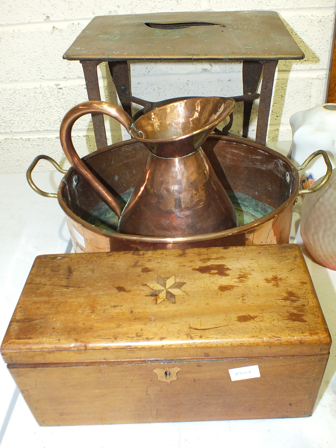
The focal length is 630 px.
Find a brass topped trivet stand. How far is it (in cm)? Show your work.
Pixel: (186, 45)
Opposite edges: (65, 54), (301, 54)
Size in the image = 301 - 65 = 236 px
Physical size: about 38.3 cm
Distance = focal length * physical size / size in the image = 630 * 38.3 / 236 = 102.2 cm
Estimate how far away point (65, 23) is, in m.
1.198
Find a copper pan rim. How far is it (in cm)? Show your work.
Pixel: (182, 238)
Opposite edges: (64, 211), (297, 191)
Size in the image = sqrt((297 - 64)^2 + (211 - 191)^2) = 234 px
Physical size: about 31.5 cm
Distance = focal length * physical size / size in the image = 630 * 31.5 / 234 = 84.8 cm
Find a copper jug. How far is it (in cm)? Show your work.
Pixel: (166, 168)
Opposite edges: (97, 101), (224, 228)
Size in the image = sqrt((224 - 97)^2 + (228 - 101)^2) = 180 px
Physical size: about 25.8 cm
Distance = focal length * physical size / size in the image = 630 * 25.8 / 180 = 90.3 cm
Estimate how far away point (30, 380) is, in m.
0.775
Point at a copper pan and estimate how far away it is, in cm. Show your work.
Pixel: (229, 170)
Opposite edges: (36, 190), (327, 177)
Size in the image = sqrt((327 - 36)^2 + (190 - 177)^2) = 291 px
Physical size: about 48.2 cm
Distance = focal length * physical size / size in the image = 630 * 48.2 / 291 = 104.4 cm
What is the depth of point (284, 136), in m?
1.376
